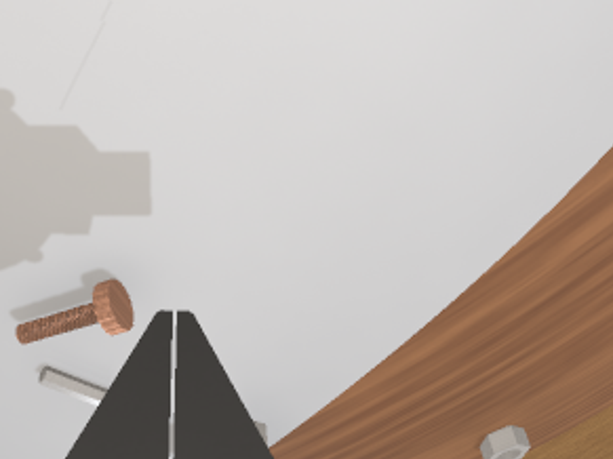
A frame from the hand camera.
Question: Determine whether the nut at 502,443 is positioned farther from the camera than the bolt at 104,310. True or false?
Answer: True.

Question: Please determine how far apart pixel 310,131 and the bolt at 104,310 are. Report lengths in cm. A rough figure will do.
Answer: 7 centimeters.

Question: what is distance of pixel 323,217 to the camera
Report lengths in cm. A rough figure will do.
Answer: 15 centimeters.

